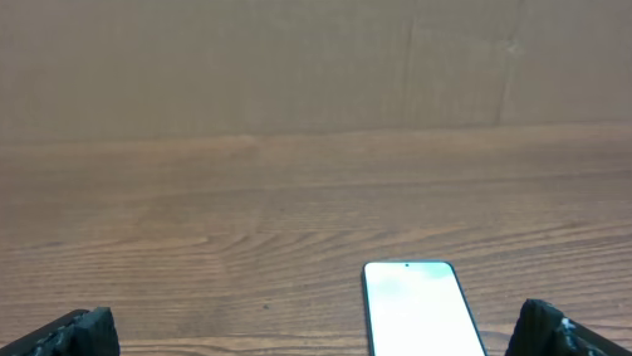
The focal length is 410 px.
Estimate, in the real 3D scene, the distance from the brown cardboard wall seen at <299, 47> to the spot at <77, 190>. I'd say 34.4 centimetres.
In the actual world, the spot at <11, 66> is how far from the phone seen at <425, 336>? 63.9 centimetres
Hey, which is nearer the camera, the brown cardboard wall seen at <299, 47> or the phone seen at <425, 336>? The phone, I think.
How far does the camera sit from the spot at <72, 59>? It's 56.3 centimetres away.
